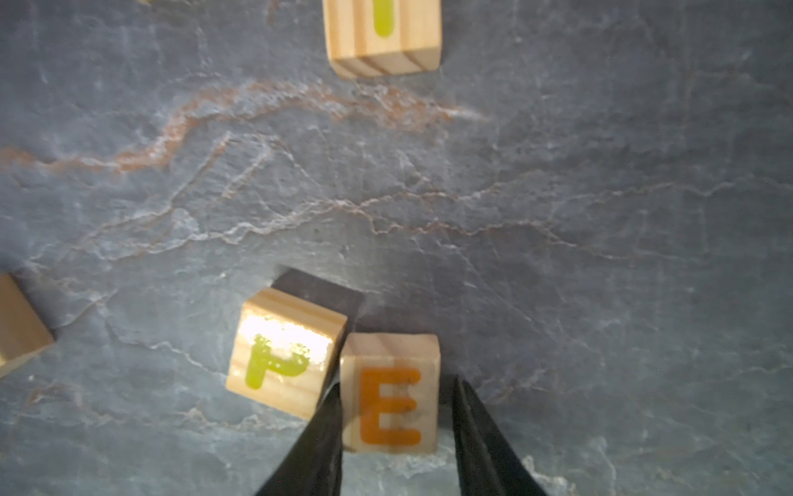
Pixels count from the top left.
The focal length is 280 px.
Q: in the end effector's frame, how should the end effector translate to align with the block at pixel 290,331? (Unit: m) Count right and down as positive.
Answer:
[-0.032, -0.029]
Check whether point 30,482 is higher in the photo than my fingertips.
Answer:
no
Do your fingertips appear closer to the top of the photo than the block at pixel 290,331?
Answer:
no
